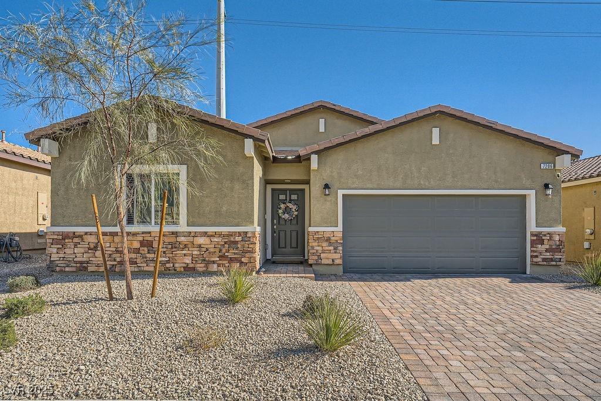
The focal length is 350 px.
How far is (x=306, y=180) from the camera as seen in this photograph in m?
11.6

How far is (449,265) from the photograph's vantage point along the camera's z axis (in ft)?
33.3

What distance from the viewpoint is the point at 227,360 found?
4254 mm

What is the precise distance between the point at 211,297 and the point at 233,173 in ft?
11.5

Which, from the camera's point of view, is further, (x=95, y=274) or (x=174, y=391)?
(x=95, y=274)

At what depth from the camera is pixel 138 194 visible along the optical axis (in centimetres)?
800

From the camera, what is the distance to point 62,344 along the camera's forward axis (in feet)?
15.4

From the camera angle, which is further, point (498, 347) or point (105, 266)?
point (105, 266)

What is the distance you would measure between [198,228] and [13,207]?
8.73 metres

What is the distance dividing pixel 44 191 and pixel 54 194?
266 inches

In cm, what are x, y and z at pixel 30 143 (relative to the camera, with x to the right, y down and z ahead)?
(-674, -142, 878)

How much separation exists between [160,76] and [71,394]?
4947 mm

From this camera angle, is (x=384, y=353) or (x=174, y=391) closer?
(x=174, y=391)

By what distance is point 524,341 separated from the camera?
5.01 meters

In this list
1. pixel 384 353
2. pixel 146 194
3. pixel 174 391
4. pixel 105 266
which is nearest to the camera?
pixel 174 391

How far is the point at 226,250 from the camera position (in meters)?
9.11

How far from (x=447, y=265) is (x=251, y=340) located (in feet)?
23.8

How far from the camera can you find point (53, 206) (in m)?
9.02

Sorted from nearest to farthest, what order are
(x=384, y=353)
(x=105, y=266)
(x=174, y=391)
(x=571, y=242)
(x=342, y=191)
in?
(x=174, y=391)
(x=384, y=353)
(x=105, y=266)
(x=342, y=191)
(x=571, y=242)

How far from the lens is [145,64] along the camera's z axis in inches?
245

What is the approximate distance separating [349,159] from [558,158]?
5781 mm

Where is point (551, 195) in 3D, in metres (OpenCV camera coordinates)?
(7.05, -0.13, 9.90)

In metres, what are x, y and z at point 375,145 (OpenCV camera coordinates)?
(2.15, -1.57, 10.02)
